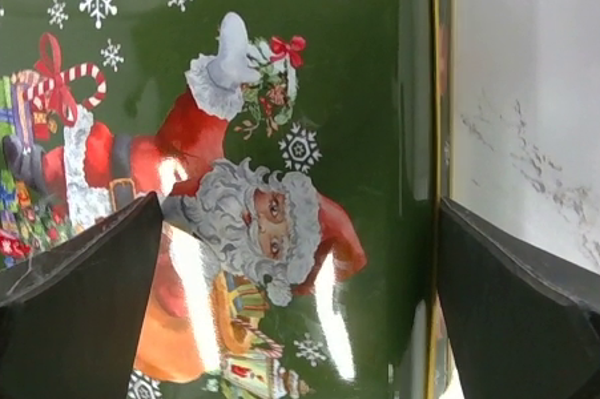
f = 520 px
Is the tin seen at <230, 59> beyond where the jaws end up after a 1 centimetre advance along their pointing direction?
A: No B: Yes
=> B
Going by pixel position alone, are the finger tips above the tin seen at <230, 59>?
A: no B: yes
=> A
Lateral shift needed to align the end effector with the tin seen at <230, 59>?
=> left: 1.5 centimetres
